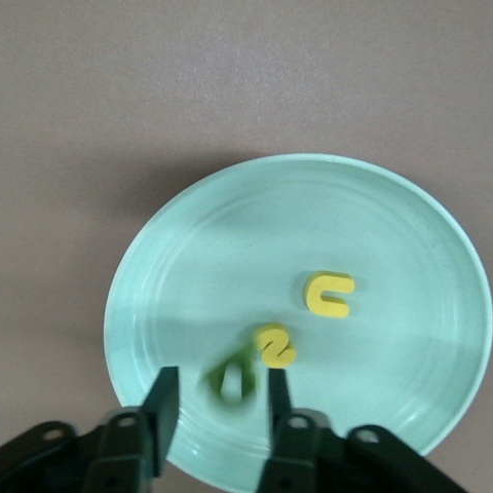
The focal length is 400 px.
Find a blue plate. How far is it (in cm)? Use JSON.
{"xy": [218, 267], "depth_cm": 21.4}
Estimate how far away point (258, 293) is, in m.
0.218
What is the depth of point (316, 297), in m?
0.213
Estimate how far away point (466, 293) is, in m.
0.201
